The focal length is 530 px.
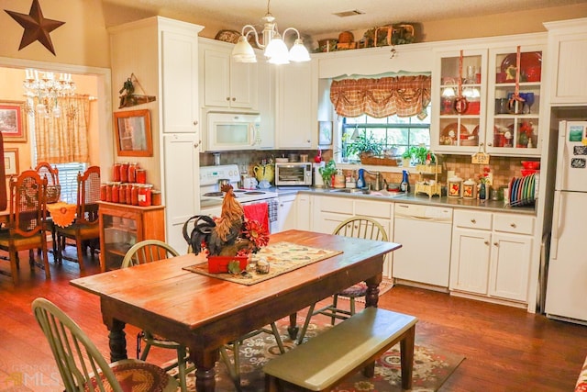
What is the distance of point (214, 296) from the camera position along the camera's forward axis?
7.38 ft

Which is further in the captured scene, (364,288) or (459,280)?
(459,280)

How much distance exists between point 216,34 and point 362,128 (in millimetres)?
1855

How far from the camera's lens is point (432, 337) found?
3732mm

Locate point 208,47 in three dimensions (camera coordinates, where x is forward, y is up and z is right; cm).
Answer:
(488, 138, -79)

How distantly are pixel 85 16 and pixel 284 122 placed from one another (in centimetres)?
222

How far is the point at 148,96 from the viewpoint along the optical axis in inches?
174

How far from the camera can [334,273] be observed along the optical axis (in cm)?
268

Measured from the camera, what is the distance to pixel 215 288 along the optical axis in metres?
2.37

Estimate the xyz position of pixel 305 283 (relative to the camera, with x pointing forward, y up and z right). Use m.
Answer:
(2.48, -0.41, 0.06)

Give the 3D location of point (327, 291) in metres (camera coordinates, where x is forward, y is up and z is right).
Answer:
(2.74, -0.50, 0.18)

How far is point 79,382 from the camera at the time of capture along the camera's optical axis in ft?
6.21

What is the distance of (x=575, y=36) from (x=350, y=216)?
242 cm

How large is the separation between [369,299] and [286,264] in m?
0.74

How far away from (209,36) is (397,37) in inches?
73.2

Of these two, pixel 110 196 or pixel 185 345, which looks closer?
pixel 185 345

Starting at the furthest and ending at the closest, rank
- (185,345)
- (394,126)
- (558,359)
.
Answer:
(394,126) → (558,359) → (185,345)

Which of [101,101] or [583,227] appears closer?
[583,227]

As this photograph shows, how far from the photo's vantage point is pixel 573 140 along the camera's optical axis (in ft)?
12.7

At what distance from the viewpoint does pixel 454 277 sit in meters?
4.59

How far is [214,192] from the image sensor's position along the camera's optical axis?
5402 mm

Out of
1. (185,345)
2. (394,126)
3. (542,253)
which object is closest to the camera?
(185,345)

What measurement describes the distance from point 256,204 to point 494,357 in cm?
254
